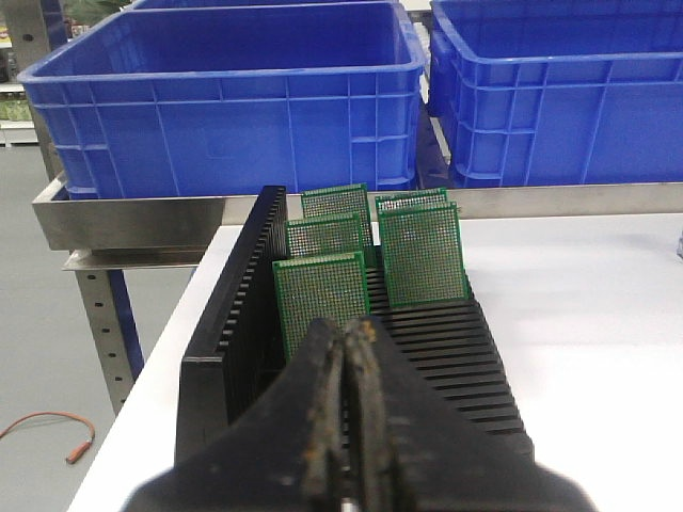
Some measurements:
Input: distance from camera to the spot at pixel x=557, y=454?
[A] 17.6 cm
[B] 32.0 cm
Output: [B] 32.0 cm
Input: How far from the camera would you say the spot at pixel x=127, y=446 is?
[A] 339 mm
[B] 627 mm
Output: [A] 339 mm
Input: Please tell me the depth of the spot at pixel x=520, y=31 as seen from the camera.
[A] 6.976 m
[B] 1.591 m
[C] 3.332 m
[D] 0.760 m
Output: [D] 0.760 m
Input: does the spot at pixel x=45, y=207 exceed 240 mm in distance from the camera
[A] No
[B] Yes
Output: [B] Yes
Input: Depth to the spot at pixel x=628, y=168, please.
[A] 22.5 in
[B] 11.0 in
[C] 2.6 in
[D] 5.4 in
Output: [A] 22.5 in
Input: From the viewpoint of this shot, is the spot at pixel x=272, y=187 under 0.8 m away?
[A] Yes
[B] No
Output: [A] Yes
